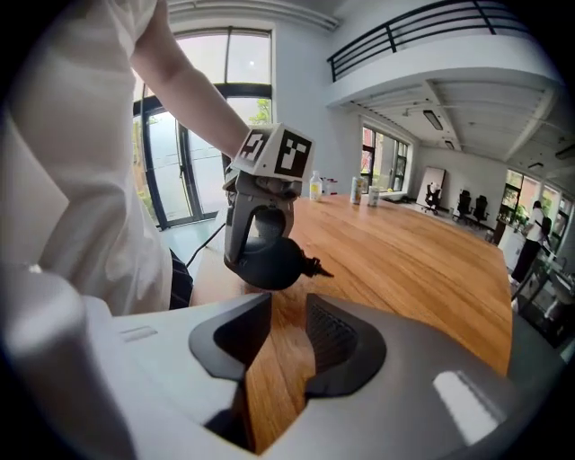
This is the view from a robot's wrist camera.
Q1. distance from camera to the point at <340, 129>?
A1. ~2.56 metres

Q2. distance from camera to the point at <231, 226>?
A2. ~0.18 metres

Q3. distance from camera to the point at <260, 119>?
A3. ~2.33 metres

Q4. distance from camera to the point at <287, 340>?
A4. ~0.14 metres

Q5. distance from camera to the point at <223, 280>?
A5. ~0.23 metres

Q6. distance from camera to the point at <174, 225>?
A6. ~2.45 metres

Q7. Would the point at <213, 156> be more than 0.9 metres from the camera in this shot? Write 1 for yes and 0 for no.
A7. 1

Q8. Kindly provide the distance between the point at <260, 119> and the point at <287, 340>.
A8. ~3.29 metres

